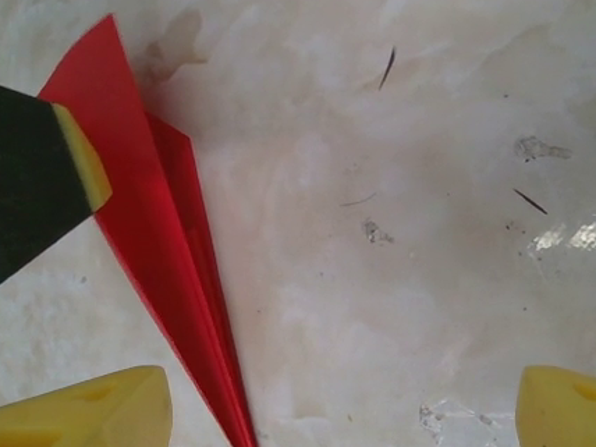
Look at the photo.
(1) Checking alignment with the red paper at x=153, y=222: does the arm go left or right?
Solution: Confirmed: left.
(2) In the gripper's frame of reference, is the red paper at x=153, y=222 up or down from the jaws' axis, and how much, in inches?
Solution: It's 1.1 in down in the gripper's frame.
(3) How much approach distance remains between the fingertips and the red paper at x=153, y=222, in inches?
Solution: Roughly 4.3 in ahead of the tips.
